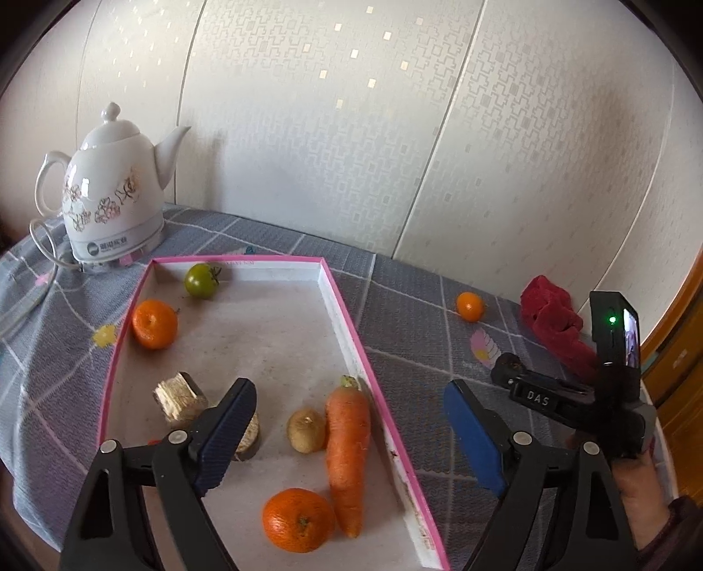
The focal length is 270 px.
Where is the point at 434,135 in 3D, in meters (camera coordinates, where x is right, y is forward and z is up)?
(0.107, 0.277, 0.215)

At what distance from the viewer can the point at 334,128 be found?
0.951 ft

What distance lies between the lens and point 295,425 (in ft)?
0.498

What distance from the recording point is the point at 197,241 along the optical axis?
30.3 cm

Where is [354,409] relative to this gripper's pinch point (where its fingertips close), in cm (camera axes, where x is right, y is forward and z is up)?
(0.3, 3.3, -3.1)

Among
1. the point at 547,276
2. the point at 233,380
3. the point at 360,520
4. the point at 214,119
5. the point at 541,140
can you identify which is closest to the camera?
the point at 360,520

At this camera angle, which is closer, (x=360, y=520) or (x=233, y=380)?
(x=360, y=520)

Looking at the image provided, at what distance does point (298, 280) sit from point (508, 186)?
0.303 m

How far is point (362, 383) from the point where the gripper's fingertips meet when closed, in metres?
0.069

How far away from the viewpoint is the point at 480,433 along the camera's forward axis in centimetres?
7.5

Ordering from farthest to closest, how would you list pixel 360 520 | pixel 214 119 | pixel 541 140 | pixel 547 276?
1. pixel 547 276
2. pixel 214 119
3. pixel 541 140
4. pixel 360 520

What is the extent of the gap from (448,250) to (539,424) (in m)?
0.267

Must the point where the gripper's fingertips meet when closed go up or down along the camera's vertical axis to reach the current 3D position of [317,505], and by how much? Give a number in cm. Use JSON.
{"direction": "down", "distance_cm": 6.6}

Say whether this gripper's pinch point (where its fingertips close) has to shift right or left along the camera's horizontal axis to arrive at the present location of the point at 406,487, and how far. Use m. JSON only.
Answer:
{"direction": "right", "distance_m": 0.035}

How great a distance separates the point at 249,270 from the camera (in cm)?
26.2

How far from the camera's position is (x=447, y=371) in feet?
0.812

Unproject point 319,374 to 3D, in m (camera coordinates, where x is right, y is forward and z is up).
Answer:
(-0.024, 0.210, -0.054)

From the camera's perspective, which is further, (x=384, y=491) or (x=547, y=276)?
(x=547, y=276)

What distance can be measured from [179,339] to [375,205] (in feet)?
0.951

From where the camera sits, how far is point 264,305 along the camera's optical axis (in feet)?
0.820

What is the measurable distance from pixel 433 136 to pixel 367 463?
0.353 metres

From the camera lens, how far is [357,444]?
0.489 feet

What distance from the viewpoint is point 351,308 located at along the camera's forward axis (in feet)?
0.925

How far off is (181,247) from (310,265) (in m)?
0.173

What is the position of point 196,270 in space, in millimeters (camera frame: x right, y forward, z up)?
(-141, 219, 33)

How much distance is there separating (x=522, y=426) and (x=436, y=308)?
174mm
